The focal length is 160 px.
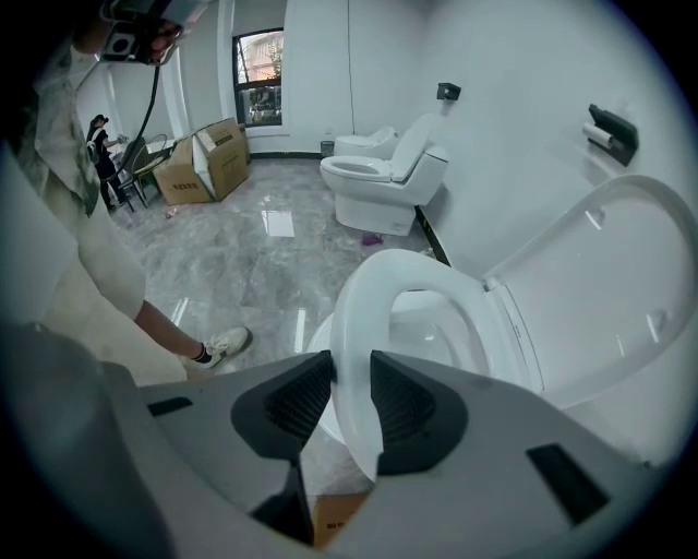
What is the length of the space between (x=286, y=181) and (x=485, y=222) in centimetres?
180.2

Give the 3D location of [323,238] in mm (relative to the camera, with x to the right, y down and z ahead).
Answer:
(-199, -240, 1116)

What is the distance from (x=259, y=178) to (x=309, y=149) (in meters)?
0.907

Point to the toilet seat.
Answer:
[360, 317]

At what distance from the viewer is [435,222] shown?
1185mm

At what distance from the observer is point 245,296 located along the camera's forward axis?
0.793m

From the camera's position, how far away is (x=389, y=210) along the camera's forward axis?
43.13 inches

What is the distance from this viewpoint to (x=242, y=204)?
1256mm

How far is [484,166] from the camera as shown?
0.667 m

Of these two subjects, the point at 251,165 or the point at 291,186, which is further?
the point at 251,165

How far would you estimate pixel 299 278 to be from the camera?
901 millimetres

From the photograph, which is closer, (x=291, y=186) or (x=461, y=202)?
(x=461, y=202)

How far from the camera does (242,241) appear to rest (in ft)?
3.305

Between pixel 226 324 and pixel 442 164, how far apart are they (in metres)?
1.436

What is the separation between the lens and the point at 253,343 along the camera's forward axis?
66.7 centimetres

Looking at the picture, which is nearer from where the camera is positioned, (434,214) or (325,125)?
(434,214)

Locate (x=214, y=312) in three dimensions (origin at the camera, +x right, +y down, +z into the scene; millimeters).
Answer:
(-726, 208, 708)

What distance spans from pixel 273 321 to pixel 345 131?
94.79 inches

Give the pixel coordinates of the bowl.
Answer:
[436,328]
